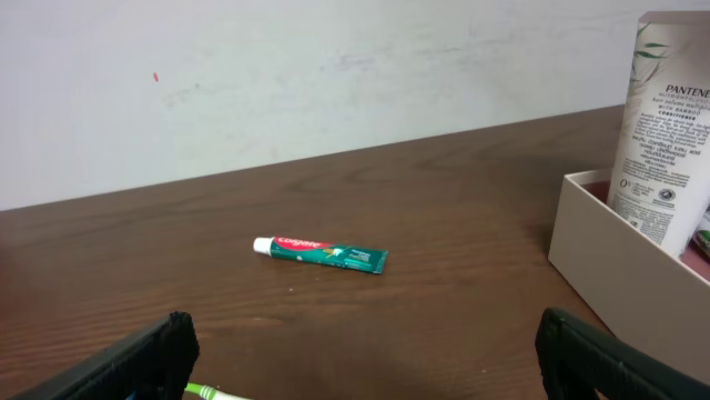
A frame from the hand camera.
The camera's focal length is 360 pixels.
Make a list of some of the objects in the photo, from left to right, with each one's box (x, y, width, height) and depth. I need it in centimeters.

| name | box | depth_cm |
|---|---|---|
| green toothpaste tube | [253, 237, 135, 37] | 36.8 |
| white box | [549, 170, 161, 213] | 21.9 |

